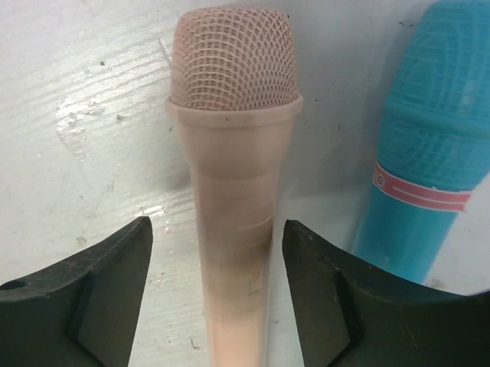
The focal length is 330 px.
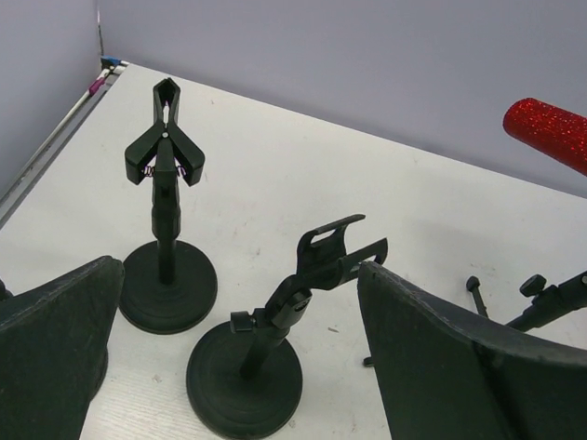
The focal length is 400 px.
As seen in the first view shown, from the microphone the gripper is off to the left.
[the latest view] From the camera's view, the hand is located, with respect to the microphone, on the left.
